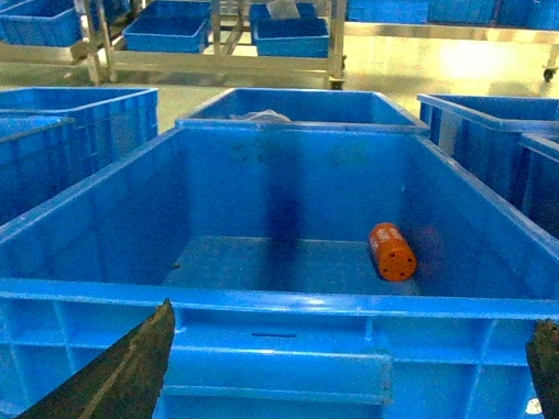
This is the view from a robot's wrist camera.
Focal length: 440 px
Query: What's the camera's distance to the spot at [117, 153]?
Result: 840 mm.
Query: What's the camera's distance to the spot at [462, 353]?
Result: 188 mm.
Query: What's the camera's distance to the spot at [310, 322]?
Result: 190 mm.
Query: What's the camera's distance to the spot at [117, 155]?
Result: 839 mm.
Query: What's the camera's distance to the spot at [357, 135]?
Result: 574 mm.
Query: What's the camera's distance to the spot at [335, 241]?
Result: 619 mm.
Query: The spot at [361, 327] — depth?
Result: 193 mm.
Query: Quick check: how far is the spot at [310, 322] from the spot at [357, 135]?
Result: 420 mm.
